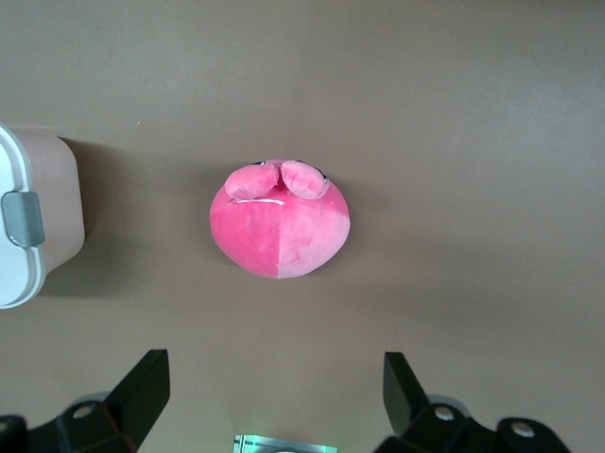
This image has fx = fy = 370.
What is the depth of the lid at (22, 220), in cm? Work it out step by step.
Real span ≈ 19.2 cm
Edges: (22, 147), (22, 303)
Span in pixels = 303 - 147 = 156 px
Distance = focal length · real span / span in pixels = 370 · 19.2 / 156 = 45.5 cm
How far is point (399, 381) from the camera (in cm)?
12.3
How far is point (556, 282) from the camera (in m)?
0.589
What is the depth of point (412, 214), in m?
0.564
